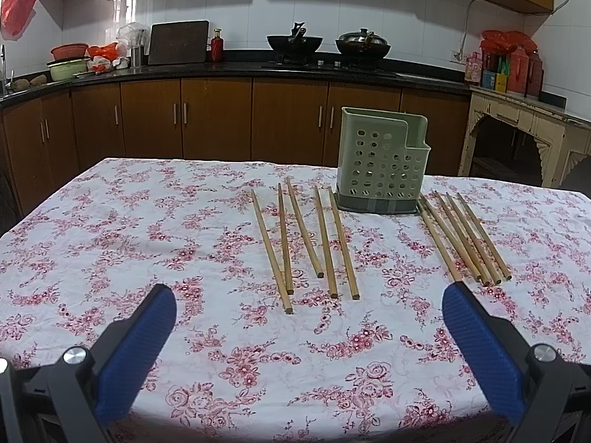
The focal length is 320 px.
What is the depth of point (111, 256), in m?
0.32
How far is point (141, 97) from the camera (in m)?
1.51
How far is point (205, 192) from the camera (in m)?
0.50
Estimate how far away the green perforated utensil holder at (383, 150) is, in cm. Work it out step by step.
True size ≈ 13.1 cm
Edge pixels: (338, 158), (425, 165)
Size in the image = √((425 - 338)² + (165 - 158)²) = 87 px
Distance = focal length · true size / size in the image = 320 · 13.1 / 87 = 48.2 cm
